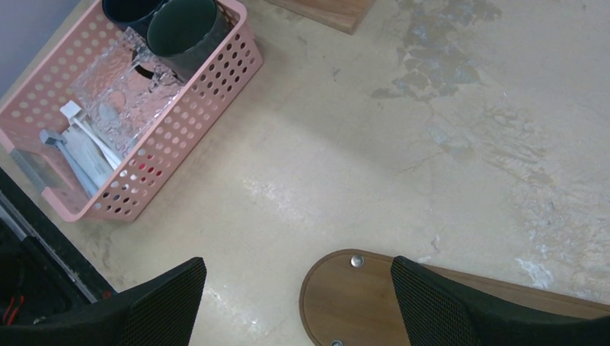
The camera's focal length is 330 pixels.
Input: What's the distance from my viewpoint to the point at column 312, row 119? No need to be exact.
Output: 39 cm
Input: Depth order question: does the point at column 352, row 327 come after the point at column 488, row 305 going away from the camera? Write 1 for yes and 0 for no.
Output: 1
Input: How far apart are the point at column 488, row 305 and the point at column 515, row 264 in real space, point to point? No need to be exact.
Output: 27 cm
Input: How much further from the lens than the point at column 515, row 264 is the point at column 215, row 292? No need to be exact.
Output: 6 cm
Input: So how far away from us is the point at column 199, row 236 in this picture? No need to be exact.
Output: 39 cm
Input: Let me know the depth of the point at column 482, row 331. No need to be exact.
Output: 7 cm
